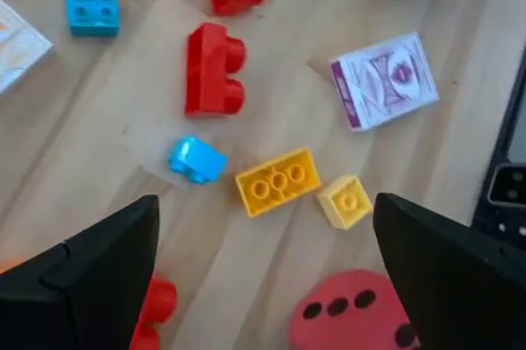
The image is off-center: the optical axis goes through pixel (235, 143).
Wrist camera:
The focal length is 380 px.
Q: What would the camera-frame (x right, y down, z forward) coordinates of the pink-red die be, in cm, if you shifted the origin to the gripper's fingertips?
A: (6.9, 9.9, 14.7)
